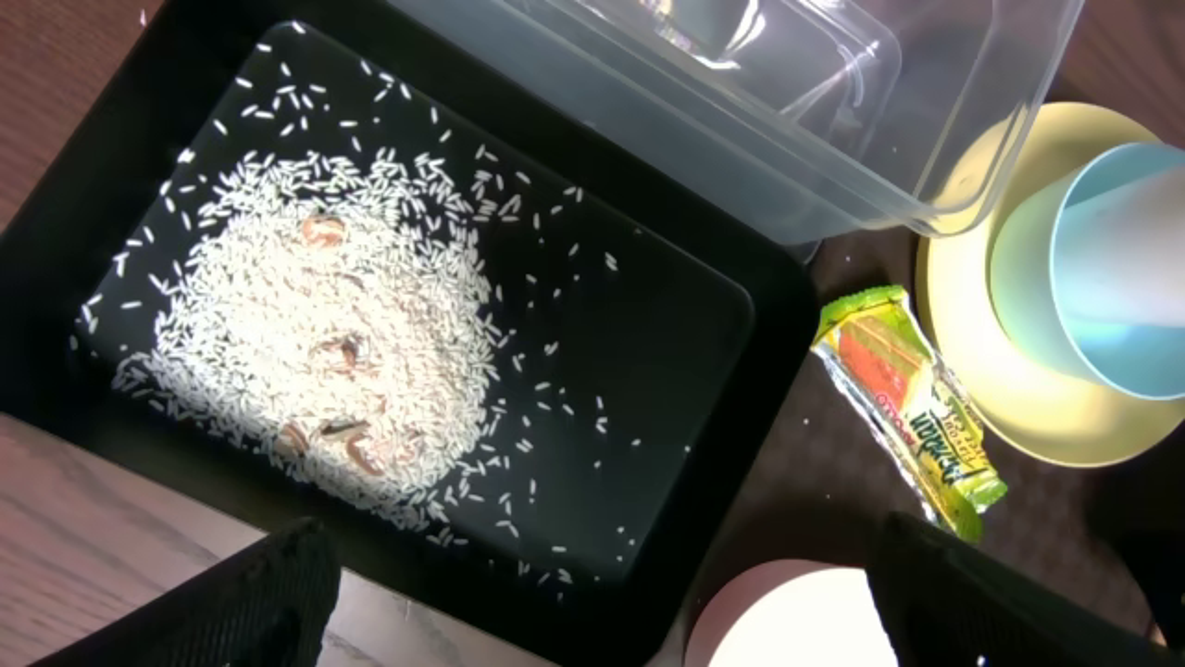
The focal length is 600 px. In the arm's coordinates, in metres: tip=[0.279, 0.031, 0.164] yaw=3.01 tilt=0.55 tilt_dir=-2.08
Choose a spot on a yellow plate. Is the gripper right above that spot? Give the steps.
Yellow plate: at (1067, 419)
Spot straight below the gripper: (506, 430)
Error right in the image ~ 0.295 m
Error up in the image ~ 0.002 m
Image right, in the arm's axes = (cos(yaw), sin(yaw)) = (cos(3.01), sin(3.01)) = (-0.991, 0.131)
Image up, in the arm's axes = (-sin(yaw), cos(yaw)) = (-0.131, -0.991)
Move = error right * image right + error up * image up = 0.295 * (-0.991, 0.131) + 0.002 * (-0.131, -0.991) = (-0.293, 0.037) m
Target = tip + move = (0.279, 0.031) + (-0.293, 0.037) = (-0.014, 0.068) m
Length of the move = sqrt((-0.293)**2 + 0.037**2) = 0.295 m
Lined up (within 0.02 m)? 0.295 >= 0.02, so no
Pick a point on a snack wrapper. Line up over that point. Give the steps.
Snack wrapper: at (891, 373)
Spot straight below the gripper: (506, 430)
Error right in the image ~ 0.187 m
Error up in the image ~ 0.026 m
Image right, in the arm's axes = (cos(yaw), sin(yaw)) = (cos(3.01), sin(3.01)) = (-0.991, 0.131)
Image up, in the arm's axes = (-sin(yaw), cos(yaw)) = (-0.131, -0.991)
Move = error right * image right + error up * image up = 0.187 * (-0.991, 0.131) + 0.026 * (-0.131, -0.991) = (-0.189, -0.001) m
Target = tip + move = (0.279, 0.031) + (-0.189, -0.001) = (0.090, 0.030) m
Length of the move = sqrt((-0.189)**2 + (-0.001)**2) = 0.189 m
Lined up already (within 0.02 m)? 0.189 >= 0.02, so no
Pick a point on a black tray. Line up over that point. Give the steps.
Black tray: at (686, 330)
Spot straight below the gripper: (506, 430)
Error right in the image ~ 0.083 m
Error up in the image ~ 0.045 m
Image right, in the arm's axes = (cos(yaw), sin(yaw)) = (cos(3.01), sin(3.01)) = (-0.991, 0.131)
Image up, in the arm's axes = (-sin(yaw), cos(yaw)) = (-0.131, -0.991)
Move = error right * image right + error up * image up = 0.083 * (-0.991, 0.131) + 0.045 * (-0.131, -0.991) = (-0.088, -0.034) m
Target = tip + move = (0.279, 0.031) + (-0.088, -0.034) = (0.191, -0.003) m
Length of the move = sqrt((-0.088)**2 + (-0.034)**2) = 0.094 m
Lined up already (within 0.02 m)? 0.094 >= 0.02, so no
